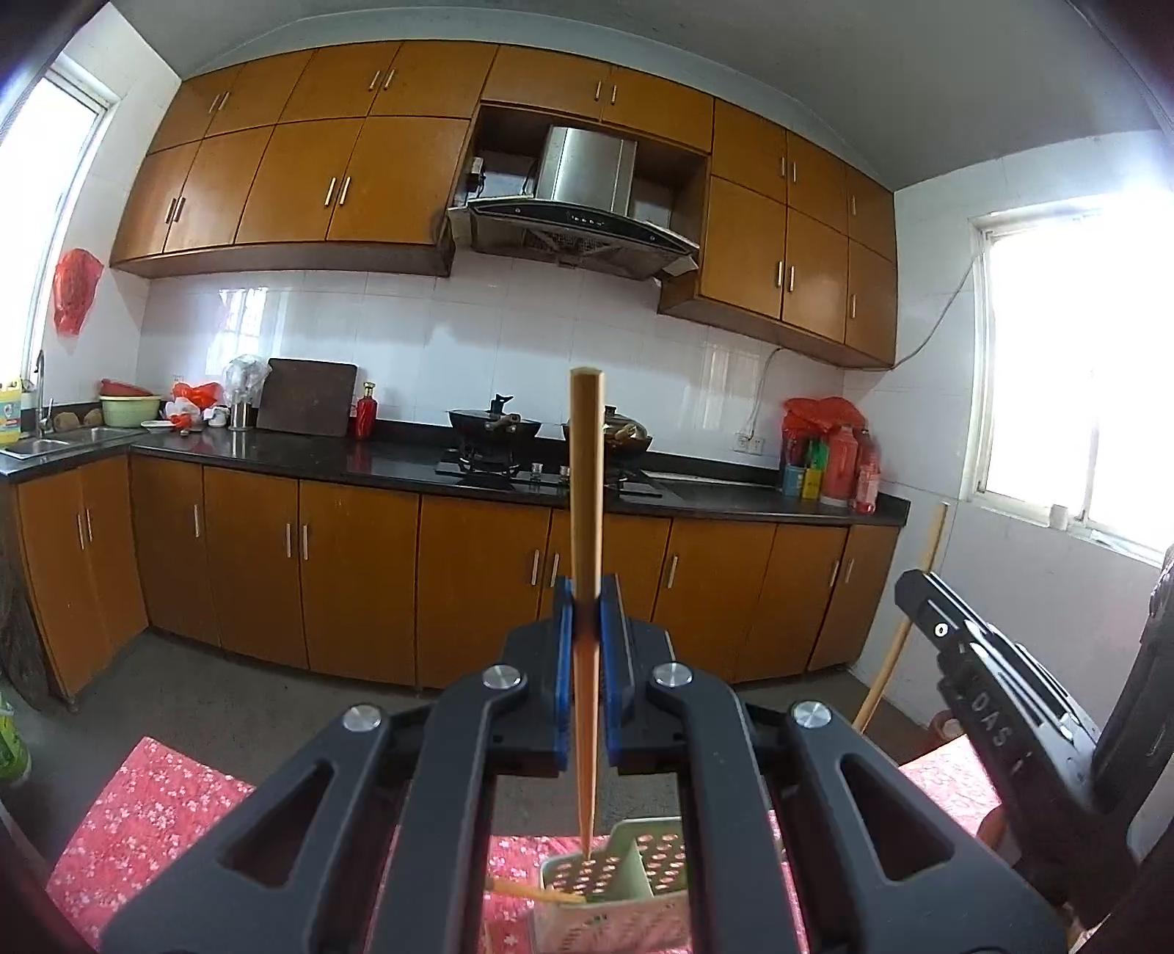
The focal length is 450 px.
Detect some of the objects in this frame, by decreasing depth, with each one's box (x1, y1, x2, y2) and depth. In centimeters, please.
red plastic bag: [784, 396, 867, 434], 189.6 cm
red bottle: [820, 425, 858, 508], 176.7 cm
red bottle: [853, 429, 880, 514], 168.1 cm
red bottle: [354, 382, 377, 440], 158.7 cm
dark cutting board: [256, 358, 357, 437], 153.0 cm
black wok: [563, 406, 652, 467], 150.7 cm
clear plastic bag: [224, 355, 270, 406], 142.0 cm
black gas stove: [435, 448, 664, 498], 140.8 cm
black wok: [448, 395, 541, 450], 137.0 cm
stainless steel range hood: [448, 127, 699, 280], 126.8 cm

